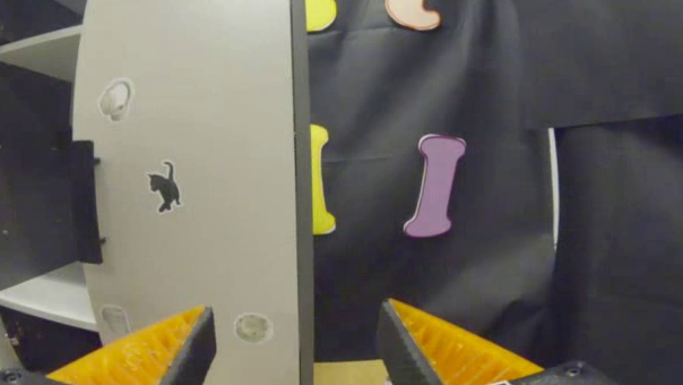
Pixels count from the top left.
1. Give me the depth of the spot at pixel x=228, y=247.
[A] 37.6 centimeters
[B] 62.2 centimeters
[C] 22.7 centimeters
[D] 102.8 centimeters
[A]
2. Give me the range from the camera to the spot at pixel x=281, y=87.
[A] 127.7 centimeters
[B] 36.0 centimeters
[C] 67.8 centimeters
[B]
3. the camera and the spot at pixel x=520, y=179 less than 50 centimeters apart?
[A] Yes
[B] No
[B]
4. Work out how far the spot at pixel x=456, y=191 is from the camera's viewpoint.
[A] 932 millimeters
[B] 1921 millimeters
[A]
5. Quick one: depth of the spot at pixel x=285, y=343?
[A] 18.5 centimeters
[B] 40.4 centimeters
[B]
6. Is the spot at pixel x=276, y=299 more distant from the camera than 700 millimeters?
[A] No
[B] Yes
[A]
